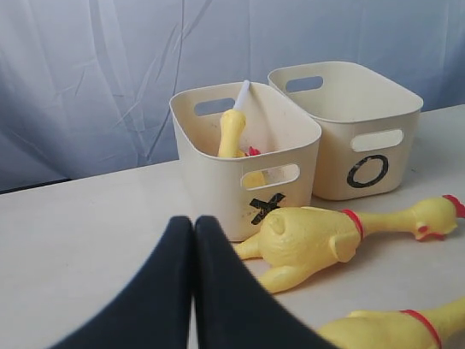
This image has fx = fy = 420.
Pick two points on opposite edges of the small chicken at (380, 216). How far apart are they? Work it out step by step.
Real size ≈ 26.9 cm
Edges: (258, 257), (447, 195)
Size in pixels = √((447 - 258)² + (257 - 195)²) = 199 px
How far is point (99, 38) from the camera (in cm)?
80.0
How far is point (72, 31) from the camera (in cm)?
78.5
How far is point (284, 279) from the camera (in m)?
0.497
